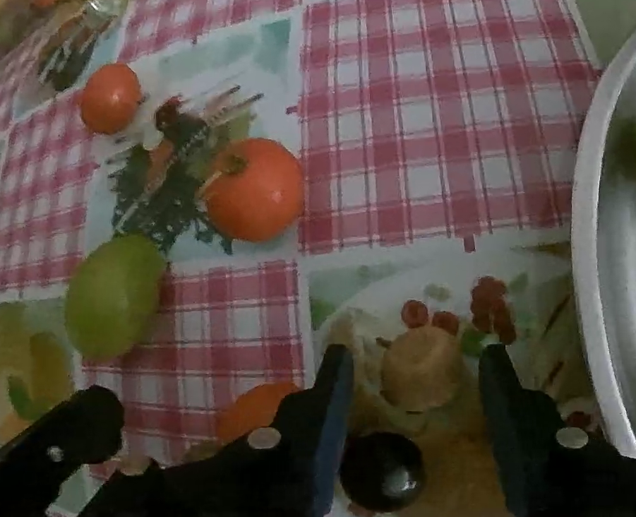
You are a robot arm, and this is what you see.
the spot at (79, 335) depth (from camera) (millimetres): 152
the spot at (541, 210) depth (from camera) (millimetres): 132
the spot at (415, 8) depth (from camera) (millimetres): 164
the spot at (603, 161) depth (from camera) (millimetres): 100
